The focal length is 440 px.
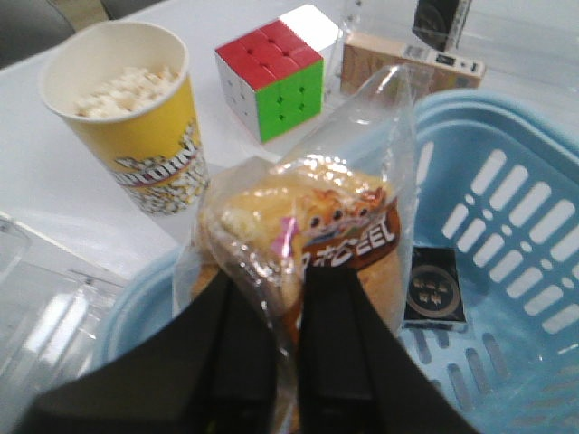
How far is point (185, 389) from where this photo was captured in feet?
0.214

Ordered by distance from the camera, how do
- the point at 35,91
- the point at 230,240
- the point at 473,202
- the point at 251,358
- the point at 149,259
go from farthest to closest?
the point at 35,91, the point at 149,259, the point at 473,202, the point at 230,240, the point at 251,358

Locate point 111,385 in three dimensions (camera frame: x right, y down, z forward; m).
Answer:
(-0.026, 0.028, 0.065)

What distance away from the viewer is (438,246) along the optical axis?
438 millimetres

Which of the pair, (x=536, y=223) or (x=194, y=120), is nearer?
(x=536, y=223)

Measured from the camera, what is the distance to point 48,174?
529mm

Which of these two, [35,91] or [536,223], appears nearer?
[536,223]

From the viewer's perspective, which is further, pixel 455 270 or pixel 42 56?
pixel 42 56

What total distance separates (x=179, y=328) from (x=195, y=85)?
21.73 inches

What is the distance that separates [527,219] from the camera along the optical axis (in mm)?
336

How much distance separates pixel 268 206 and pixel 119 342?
0.546ft

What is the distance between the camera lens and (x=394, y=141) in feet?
0.477

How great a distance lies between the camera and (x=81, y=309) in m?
0.439

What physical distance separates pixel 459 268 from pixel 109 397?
1.360 feet

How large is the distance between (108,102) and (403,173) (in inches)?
12.46

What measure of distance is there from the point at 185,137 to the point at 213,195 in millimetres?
297

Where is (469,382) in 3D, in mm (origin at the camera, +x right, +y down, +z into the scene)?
(151, 157, 378)

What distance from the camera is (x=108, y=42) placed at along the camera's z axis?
39.0 cm

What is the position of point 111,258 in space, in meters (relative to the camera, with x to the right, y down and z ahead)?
(-0.187, 0.064, 0.467)

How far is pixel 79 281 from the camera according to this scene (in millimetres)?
455

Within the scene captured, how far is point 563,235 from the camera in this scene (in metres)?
0.316

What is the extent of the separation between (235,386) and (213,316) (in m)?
0.016

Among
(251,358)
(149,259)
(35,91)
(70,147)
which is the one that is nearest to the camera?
(251,358)
